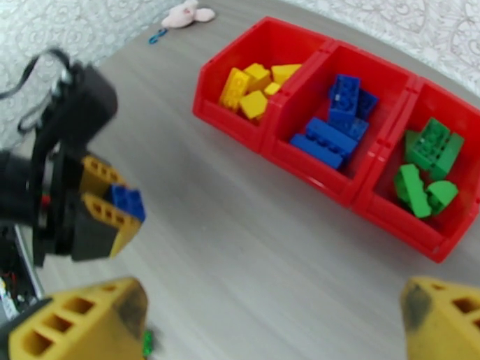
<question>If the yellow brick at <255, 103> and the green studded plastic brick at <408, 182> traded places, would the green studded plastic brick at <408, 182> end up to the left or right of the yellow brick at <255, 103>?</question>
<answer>left</answer>
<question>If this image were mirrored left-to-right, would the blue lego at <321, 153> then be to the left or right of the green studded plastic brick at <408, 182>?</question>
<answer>right</answer>
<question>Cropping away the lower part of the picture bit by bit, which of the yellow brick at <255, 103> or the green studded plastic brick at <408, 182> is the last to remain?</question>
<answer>the yellow brick</answer>
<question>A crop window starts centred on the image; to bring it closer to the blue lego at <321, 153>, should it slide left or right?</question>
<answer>right</answer>
